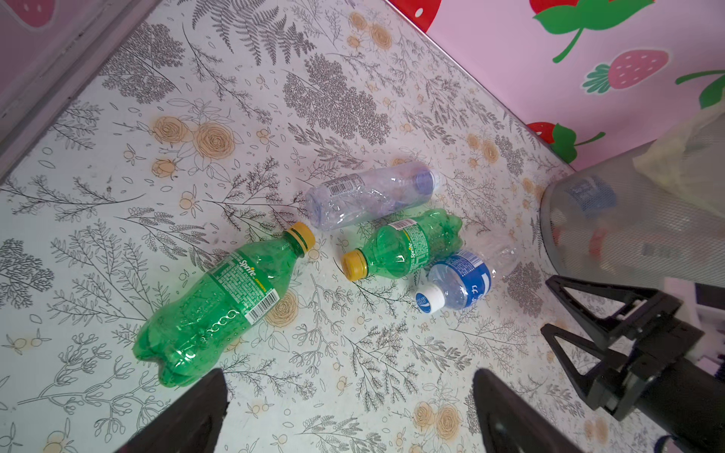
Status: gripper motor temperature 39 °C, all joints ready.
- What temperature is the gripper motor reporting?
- The gripper motor is reporting 39 °C.
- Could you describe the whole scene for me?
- Four plastic bottles lie on a pale floral-patterned surface, two of them green and two clear. A mesh container stands on the right near a black robotic gripper, and a pink surface with strawberries runs along the top. Two dark, blurry shapes stick up at the bottom edge.
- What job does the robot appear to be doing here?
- It seems to be picking up plastic bottles, perhaps to put them in the mesh bin.
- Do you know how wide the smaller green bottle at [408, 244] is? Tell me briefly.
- About 0.058 metres, judging by the image.
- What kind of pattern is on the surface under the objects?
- It has a pattern of flowers, leaves and branches on a pale background.
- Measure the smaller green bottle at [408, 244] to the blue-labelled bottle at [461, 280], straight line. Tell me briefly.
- 0.083 metres or so.
